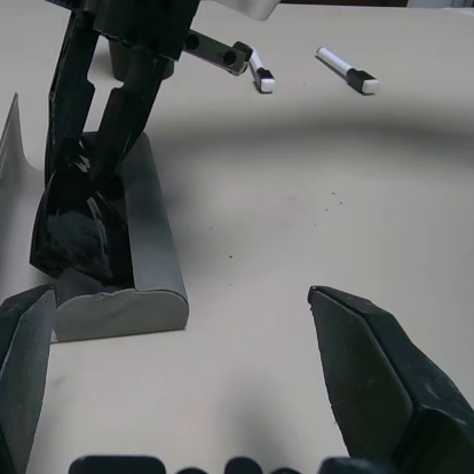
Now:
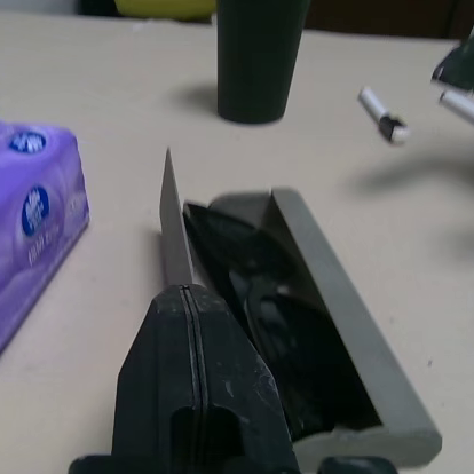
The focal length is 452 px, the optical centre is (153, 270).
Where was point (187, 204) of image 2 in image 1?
[47, 143]
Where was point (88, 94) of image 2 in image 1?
out of view
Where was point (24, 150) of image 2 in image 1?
out of view
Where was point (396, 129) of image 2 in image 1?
[263, 81]
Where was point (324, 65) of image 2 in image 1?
[225, 29]
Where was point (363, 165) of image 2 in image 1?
[230, 111]
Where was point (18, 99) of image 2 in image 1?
out of view
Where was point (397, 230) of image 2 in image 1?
[240, 161]
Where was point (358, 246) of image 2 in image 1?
[202, 175]
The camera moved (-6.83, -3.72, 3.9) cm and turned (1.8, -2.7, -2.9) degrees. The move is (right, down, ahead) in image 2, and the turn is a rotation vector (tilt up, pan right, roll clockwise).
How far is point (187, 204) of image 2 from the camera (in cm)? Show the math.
Match in image 1: (47, 143)
Lens distortion: small
Corrected for the turn = (47, 143) rotated by (-1.8, 2.7, 2.9) degrees = (76, 155)
Shift in x = 76 - 187 = -111 px
Pixels from centre = 76 - 153 = -77 px
Depth = (focal length * move right - pixels from centre * move ahead) / shift = (452 * (-6.83) - (-77) * 3.9) / (-111) = (-3087.16 - (-300.3)) / (-111) = -2786.86 / (-111) = 25.1 cm
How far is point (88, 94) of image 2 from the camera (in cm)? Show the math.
Match in image 1: out of view, so can't triangulate
Depth by eye ~ 47.7 cm
